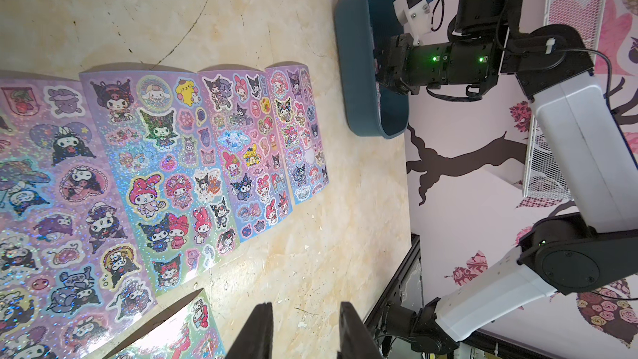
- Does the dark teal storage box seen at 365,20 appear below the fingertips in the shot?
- no
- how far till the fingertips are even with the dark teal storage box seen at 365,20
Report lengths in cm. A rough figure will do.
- 35 centimeters
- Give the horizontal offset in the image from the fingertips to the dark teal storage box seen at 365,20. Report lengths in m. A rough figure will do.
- right: 0.09 meters
